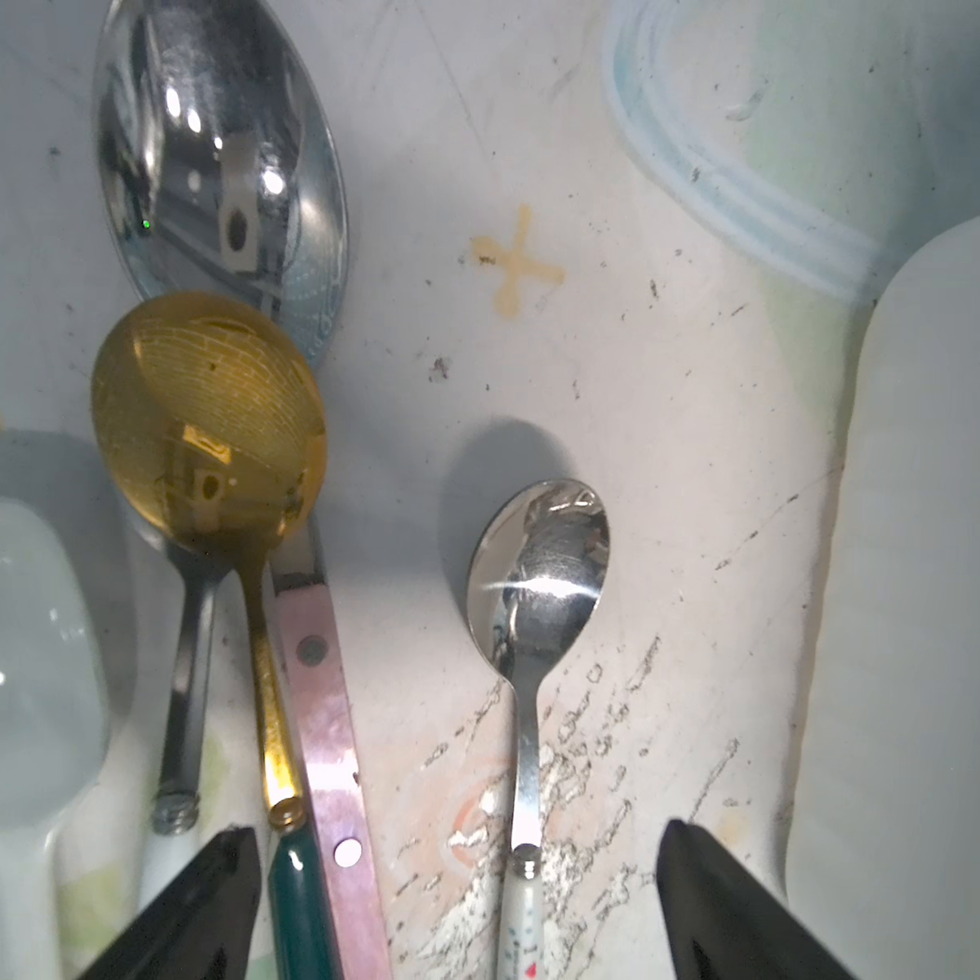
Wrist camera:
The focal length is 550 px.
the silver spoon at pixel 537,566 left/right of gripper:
right
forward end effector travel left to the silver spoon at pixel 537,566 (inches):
1.5
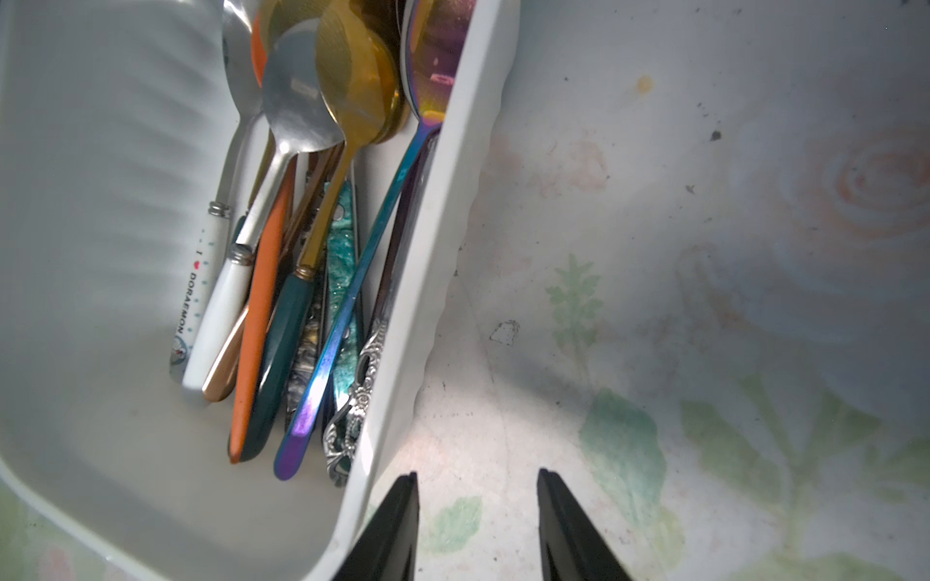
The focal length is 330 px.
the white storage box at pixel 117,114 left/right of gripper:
left
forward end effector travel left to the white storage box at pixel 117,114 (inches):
3.1
